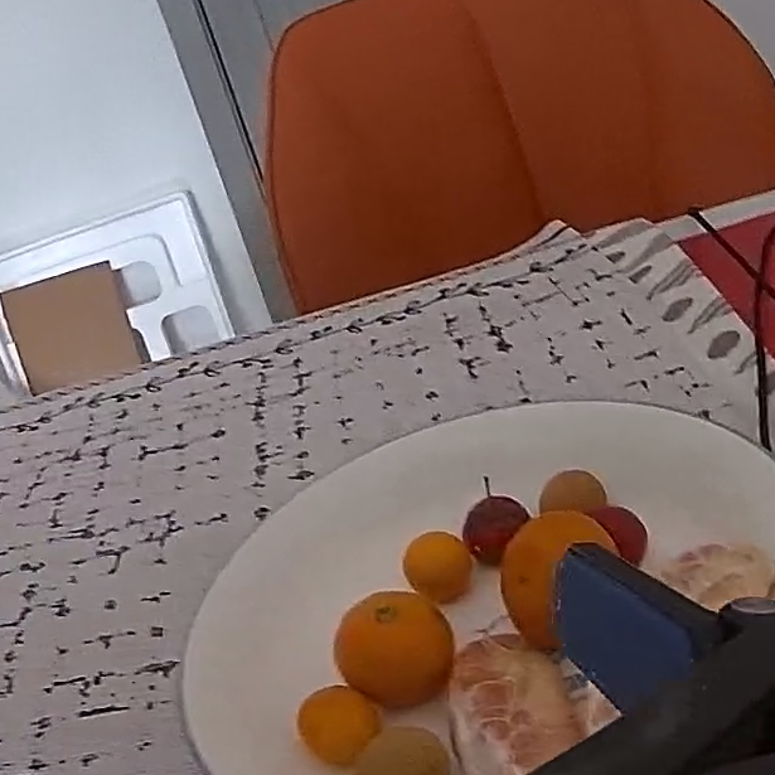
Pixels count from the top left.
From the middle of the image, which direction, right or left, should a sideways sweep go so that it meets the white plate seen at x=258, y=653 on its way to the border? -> left
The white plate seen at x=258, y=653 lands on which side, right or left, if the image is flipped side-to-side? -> right
